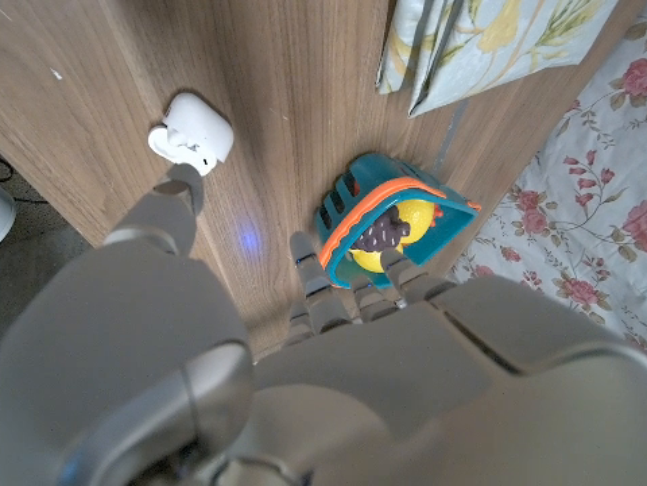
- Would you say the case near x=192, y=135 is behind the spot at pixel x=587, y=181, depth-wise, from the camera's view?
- no
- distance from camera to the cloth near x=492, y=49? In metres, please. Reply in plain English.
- The cloth near x=492, y=49 appears at a camera distance of 0.255 metres.
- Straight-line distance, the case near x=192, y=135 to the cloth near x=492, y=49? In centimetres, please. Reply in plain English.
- Between the case near x=192, y=135 and the cloth near x=492, y=49, the distance is 24.8 centimetres.
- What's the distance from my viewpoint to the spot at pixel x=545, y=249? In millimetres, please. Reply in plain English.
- The z-distance from the camera to the spot at pixel x=545, y=249 is 715 millimetres.
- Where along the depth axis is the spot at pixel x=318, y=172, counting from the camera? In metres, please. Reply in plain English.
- From the viewpoint of this photo, the spot at pixel x=318, y=172 is 0.373 metres away.
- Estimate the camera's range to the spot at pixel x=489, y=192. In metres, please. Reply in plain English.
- The spot at pixel x=489, y=192 sits 0.662 metres from the camera.
